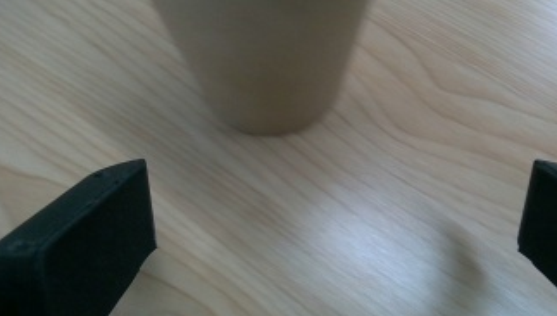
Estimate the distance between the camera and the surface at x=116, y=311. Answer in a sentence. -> The estimated depth of the surface at x=116, y=311 from the camera is 11.0 cm.
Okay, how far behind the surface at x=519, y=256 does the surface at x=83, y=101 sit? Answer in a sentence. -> Behind the surface at x=519, y=256, at a greater camera distance, sits the surface at x=83, y=101, by 3.5 cm.
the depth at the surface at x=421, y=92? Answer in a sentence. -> The image puts the surface at x=421, y=92 at a depth of 13.7 cm.
